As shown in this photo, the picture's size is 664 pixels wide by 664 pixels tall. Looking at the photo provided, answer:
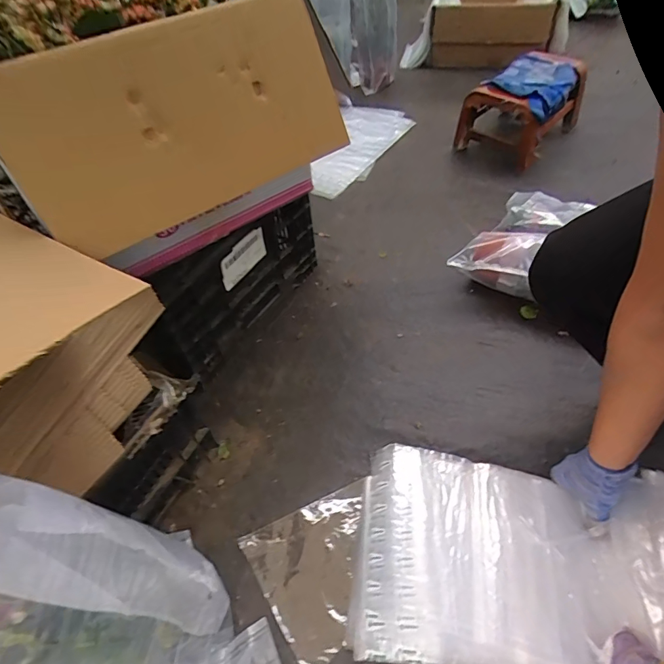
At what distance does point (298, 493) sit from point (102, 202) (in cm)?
50.0

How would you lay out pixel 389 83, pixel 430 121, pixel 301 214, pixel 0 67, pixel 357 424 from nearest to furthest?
pixel 0 67
pixel 357 424
pixel 301 214
pixel 430 121
pixel 389 83

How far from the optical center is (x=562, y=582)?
1.694 ft

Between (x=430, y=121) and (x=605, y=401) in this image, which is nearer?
(x=605, y=401)

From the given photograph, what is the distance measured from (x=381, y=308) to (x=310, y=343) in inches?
6.43

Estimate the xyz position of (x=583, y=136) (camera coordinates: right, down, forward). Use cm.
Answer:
(69.4, -53.8, 118.6)

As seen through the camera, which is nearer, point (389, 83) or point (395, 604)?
point (395, 604)

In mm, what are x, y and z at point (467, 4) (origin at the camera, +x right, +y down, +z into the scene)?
(450, -1086, 1428)

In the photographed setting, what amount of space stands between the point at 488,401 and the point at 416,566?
12.26 inches

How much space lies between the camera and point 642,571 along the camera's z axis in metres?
0.494

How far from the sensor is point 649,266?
1.176ft

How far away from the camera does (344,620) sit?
21.29 inches

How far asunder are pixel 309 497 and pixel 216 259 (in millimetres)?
401

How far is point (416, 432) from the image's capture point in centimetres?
69.7

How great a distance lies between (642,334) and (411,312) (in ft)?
1.625

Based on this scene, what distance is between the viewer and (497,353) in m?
0.783

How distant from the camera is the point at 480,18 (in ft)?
4.667

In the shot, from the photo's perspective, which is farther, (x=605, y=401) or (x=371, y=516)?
(x=371, y=516)

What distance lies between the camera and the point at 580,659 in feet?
1.552

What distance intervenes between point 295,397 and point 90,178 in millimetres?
451

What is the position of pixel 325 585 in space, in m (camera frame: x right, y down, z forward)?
(-0.009, 0.338, 0.574)

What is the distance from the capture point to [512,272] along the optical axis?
79.2 cm

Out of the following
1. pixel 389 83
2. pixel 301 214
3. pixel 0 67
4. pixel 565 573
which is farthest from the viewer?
pixel 389 83
